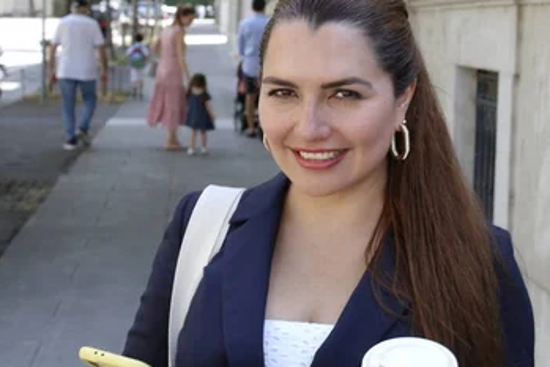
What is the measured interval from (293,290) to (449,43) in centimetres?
684

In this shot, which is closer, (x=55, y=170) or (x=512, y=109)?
(x=512, y=109)

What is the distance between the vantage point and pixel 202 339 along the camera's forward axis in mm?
2439

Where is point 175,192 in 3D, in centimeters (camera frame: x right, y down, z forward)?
(-98, 9, 1400)

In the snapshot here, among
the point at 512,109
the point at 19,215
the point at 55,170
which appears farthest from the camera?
the point at 55,170

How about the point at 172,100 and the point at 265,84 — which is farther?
the point at 172,100

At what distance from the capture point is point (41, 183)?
1482cm

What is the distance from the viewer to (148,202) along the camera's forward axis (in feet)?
43.6

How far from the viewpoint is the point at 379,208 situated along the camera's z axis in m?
2.54

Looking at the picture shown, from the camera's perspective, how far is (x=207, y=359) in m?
2.42

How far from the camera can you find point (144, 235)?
449 inches

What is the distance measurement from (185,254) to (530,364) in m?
0.64

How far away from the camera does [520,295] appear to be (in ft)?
8.17

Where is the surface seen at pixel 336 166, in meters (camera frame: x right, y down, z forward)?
(0.11, -0.03, 2.42)

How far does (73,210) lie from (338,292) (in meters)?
10.4

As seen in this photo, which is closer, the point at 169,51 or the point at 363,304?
the point at 363,304

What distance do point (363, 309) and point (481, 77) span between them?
652 cm

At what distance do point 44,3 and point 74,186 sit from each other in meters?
10.3

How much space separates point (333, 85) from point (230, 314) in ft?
1.42

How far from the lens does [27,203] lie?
521 inches

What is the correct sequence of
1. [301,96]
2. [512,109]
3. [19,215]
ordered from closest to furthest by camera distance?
[301,96], [512,109], [19,215]

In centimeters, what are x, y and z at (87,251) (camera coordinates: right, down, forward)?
(-140, 51, 1068)

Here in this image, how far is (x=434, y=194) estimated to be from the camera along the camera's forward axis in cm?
252
